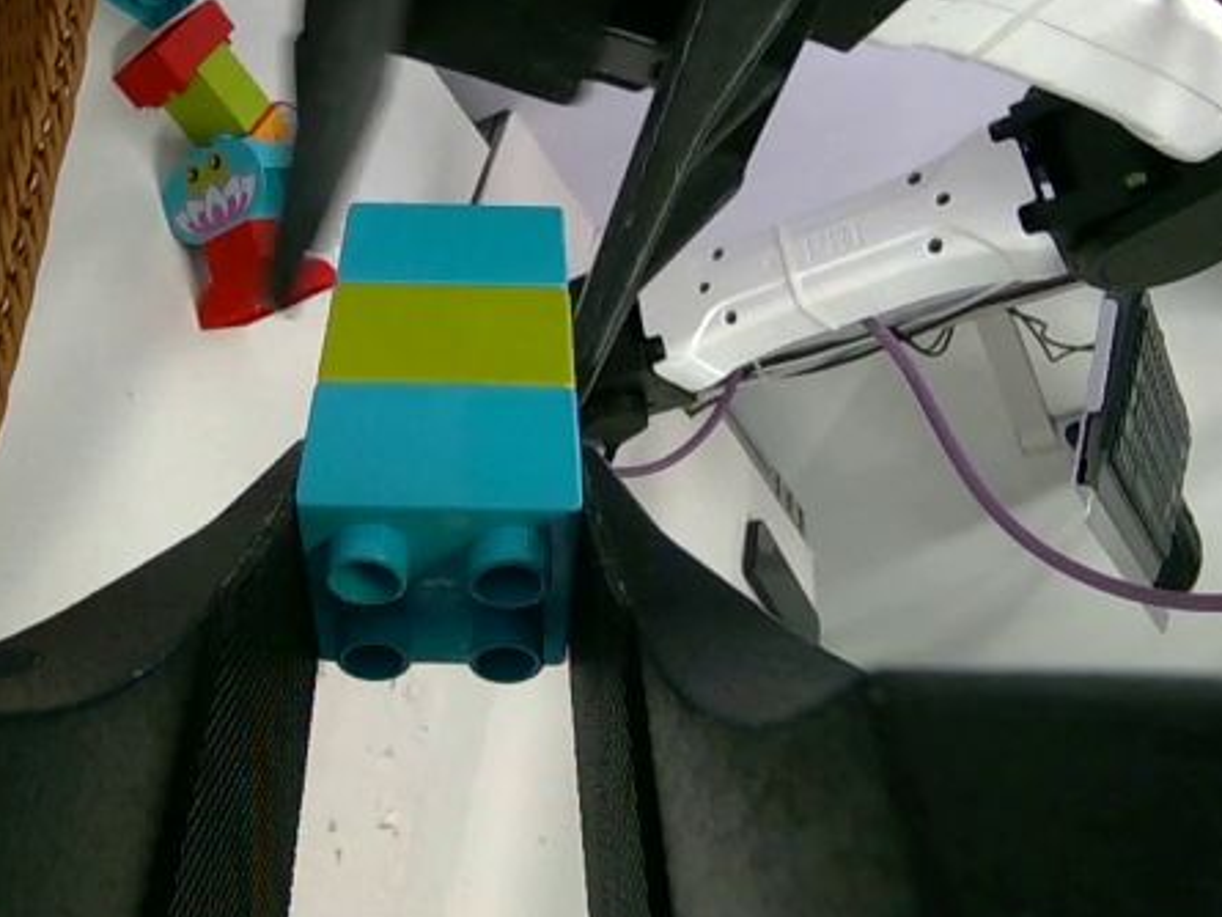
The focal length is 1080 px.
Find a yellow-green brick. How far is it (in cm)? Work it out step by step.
Position in the image: (394, 333)
Edge pixels: (328, 333), (570, 337)
Size in the image = sqrt((570 - 328)**2 + (337 - 333)**2) = 242 px
Real size ~ 3.0 cm
Distance = focal length * real size / size in the image = 1080 * 3.0 / 242 = 13.4 cm
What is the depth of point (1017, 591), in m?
1.262
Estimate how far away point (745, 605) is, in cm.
9.1
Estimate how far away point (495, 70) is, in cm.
21.7
